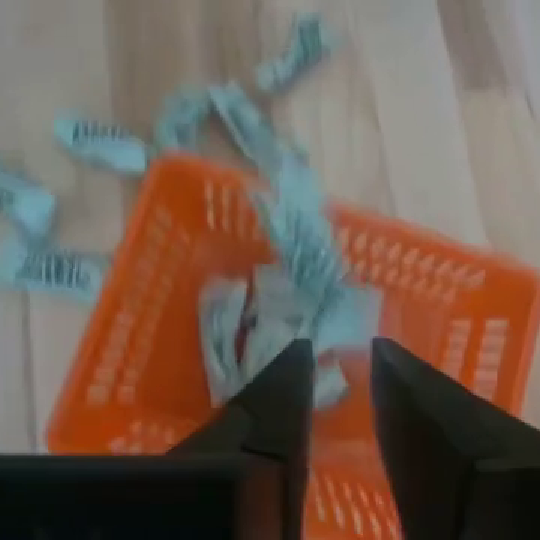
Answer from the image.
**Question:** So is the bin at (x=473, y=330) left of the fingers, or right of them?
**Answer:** Right.

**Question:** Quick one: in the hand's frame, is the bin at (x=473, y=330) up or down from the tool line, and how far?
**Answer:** Down: 0.040 m.

